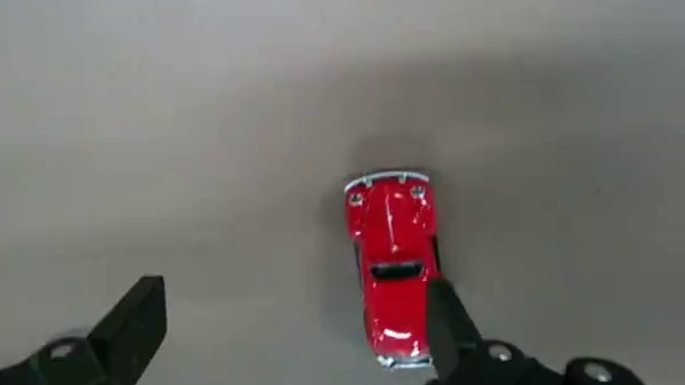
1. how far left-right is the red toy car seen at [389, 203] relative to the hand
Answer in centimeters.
4.1 to the right
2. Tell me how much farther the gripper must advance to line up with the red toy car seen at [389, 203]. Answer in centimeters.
6.4
